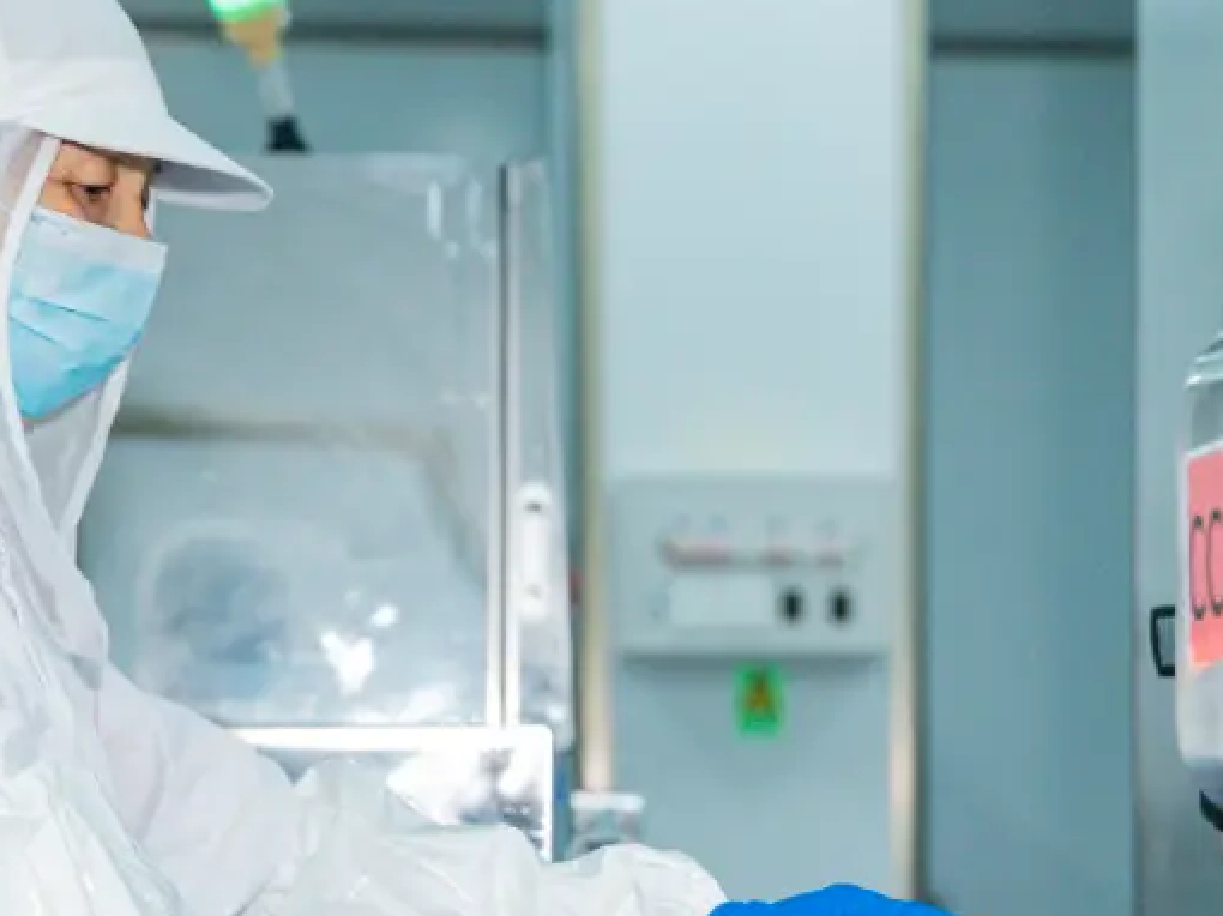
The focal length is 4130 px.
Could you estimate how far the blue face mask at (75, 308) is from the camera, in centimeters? 215.8cm
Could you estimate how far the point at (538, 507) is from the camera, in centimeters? 320.0cm
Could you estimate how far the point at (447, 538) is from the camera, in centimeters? 321.8cm
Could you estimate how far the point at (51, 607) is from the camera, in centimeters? 219.6cm
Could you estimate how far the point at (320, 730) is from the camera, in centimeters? 313.5cm
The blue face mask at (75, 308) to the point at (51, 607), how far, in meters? 0.161m
